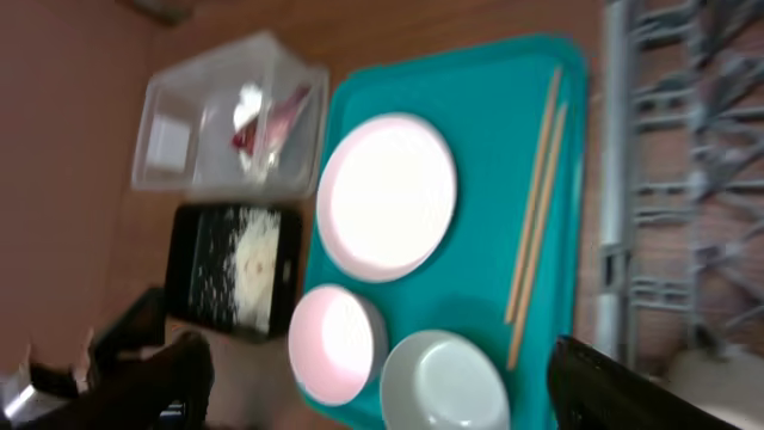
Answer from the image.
Prompt: can you tell me if the bowl at 448,382 is down or up from the large plate at 388,197 in the picture?
Response: down

Prompt: Right or left — which way should the gripper go to back away from the bowl at 448,382?
Response: left

